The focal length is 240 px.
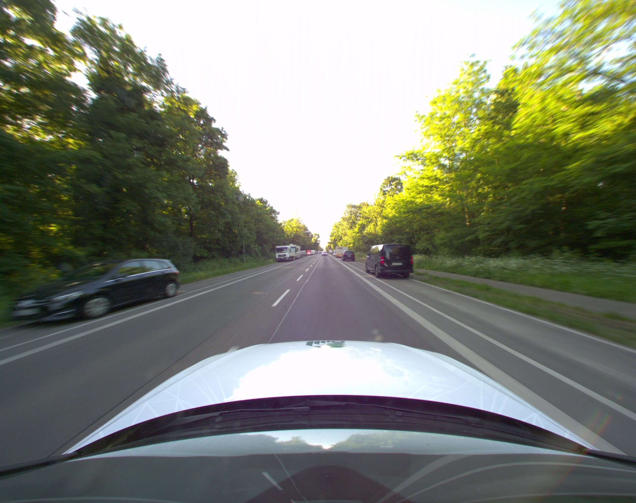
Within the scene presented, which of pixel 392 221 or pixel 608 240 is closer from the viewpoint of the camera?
pixel 608 240

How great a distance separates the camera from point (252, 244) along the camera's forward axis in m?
45.5

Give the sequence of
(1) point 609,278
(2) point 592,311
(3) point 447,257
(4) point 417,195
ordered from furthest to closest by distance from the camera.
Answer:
(4) point 417,195
(3) point 447,257
(1) point 609,278
(2) point 592,311

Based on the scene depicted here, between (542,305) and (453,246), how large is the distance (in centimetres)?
1279

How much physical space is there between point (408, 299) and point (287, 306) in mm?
3717

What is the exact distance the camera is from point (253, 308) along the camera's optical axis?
6587 millimetres

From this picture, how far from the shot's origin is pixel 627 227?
9900mm

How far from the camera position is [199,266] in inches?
979

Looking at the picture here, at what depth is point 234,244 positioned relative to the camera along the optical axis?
34.2 m

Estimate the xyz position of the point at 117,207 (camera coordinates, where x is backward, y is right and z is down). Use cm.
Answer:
(-1539, -1327, -272)

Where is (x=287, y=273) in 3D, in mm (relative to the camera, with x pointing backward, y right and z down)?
(-17212, -2547, 1667)

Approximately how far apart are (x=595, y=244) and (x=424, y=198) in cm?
1416

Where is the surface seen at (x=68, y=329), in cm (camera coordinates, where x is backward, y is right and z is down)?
(-539, -577, 177)

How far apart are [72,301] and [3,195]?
6340 millimetres

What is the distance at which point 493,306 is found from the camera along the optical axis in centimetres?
642

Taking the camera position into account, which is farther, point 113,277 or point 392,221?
point 392,221

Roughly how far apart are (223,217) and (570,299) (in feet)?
83.8

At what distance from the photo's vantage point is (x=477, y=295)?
7.87 metres

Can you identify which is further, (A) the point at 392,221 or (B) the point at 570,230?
(A) the point at 392,221

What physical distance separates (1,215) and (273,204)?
62801mm

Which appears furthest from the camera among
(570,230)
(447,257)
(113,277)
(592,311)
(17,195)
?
(447,257)

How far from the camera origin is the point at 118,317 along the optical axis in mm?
6291

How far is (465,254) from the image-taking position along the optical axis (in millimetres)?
18417
